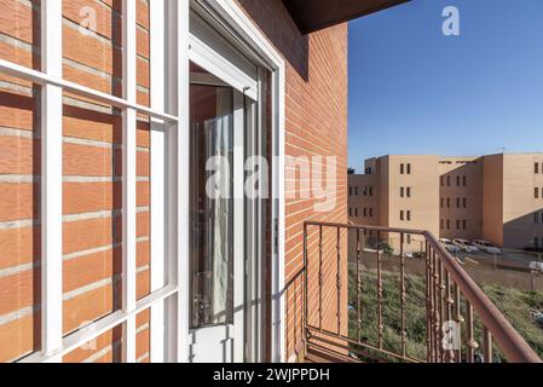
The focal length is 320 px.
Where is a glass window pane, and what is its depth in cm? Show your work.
Pixel: (212, 206)
Edge pixels: (209, 324), (212, 87)
Size in the image = √((212 − 209)² + (324 − 87)²) = 237 px
Real size ≈ 125.9 cm
Distance from the camera = focal length × real size ÷ size in the image = 320 × 125.9 ÷ 237 = 170.0 cm
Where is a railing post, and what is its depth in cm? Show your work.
Pixel: (305, 292)
Edge pixels: (305, 224), (305, 356)
Size in the image = 356 − 224 = 132 px
Real size ≈ 104.1 cm
Distance from the camera = focal length × real size ÷ size in the image = 320 × 104.1 ÷ 132 = 252.4 cm
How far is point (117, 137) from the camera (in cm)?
94.1
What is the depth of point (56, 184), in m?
0.79
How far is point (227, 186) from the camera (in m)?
1.74
